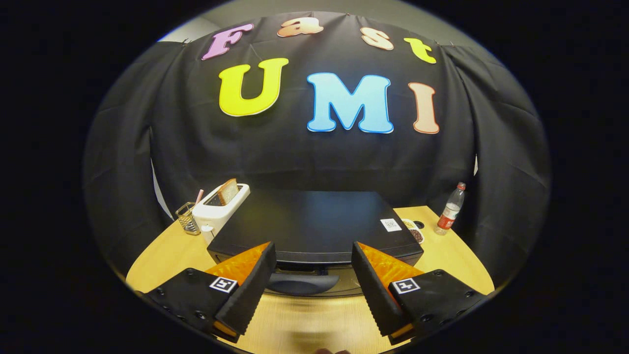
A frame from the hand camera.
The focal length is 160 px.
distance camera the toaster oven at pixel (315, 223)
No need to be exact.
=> approx. 258 mm
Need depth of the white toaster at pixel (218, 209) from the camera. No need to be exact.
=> approx. 318 mm
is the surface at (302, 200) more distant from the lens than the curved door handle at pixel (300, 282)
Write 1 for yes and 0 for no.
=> 1
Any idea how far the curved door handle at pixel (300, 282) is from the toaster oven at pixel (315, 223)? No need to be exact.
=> approx. 142 mm
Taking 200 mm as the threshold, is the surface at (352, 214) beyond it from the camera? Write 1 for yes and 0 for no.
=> 1
